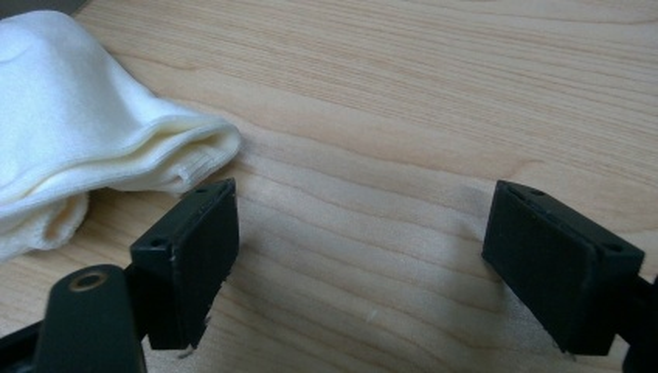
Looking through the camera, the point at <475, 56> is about 5.6 inches away.
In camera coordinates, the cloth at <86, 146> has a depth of 3.3 inches.
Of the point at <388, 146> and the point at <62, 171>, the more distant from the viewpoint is the point at <388, 146>.
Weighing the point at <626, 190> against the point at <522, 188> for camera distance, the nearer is the point at <522, 188>.
